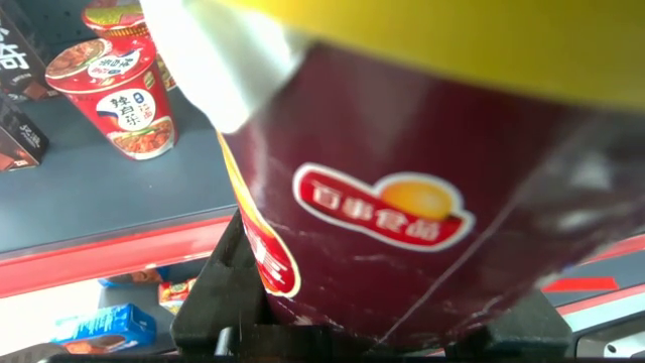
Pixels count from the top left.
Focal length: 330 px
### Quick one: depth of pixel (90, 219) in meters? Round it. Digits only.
0.32

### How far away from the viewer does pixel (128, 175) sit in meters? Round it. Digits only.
0.36

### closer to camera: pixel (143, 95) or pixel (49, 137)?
pixel (143, 95)

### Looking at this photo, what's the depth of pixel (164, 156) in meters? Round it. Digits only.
0.37

